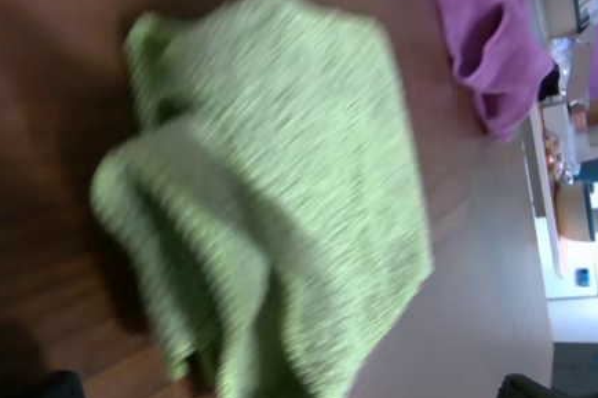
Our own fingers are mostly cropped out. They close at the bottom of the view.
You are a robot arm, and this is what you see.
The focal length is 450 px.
Estimate the camera's range to the green cloth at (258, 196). Answer in centimetres. Just the number.

10.8

What is the lateral distance, with direction, from the gripper tips to the green cloth? Answer in centimetres. Just the number. Positive means left.

0.5

